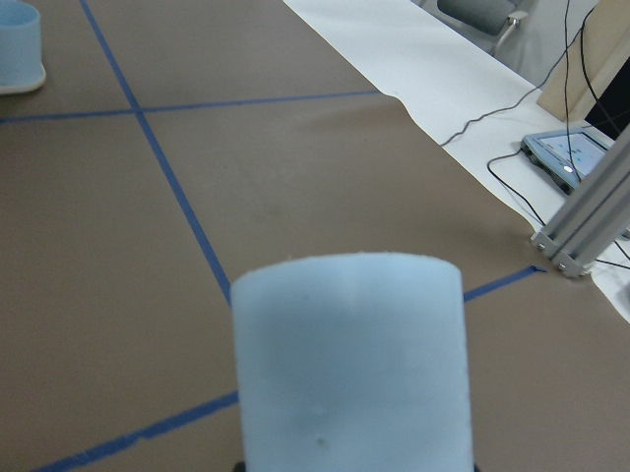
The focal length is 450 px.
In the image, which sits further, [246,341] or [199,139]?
[199,139]

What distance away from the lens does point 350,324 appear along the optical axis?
0.122 m

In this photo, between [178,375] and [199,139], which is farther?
[199,139]

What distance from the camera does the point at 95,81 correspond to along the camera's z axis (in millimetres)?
605

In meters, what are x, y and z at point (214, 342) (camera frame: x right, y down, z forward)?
(-0.084, 0.090, 0.376)

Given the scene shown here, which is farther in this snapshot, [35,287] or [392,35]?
[392,35]

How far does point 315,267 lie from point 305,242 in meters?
0.354

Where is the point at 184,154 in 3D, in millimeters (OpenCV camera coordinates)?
(-156, -94, 538)

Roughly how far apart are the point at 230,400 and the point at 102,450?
90mm

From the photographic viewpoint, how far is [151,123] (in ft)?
1.862

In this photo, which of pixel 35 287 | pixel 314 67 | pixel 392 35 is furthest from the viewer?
pixel 392 35

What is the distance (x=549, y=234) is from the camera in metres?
0.539

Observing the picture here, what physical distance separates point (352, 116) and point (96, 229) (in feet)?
1.351

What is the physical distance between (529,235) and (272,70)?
1.527 ft

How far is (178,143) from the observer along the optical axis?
55.1 cm

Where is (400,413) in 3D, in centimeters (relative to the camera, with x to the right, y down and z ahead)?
(2.3, 4.9, 12.5)

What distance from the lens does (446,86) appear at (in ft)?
3.671

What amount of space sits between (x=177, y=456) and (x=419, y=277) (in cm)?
25.9

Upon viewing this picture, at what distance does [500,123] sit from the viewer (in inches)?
40.85

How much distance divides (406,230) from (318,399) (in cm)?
42.5

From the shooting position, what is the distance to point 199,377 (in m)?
0.352

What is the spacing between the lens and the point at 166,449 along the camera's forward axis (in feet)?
1.022

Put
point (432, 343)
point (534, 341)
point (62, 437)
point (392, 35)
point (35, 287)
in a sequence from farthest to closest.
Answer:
point (392, 35) > point (534, 341) > point (35, 287) > point (62, 437) > point (432, 343)
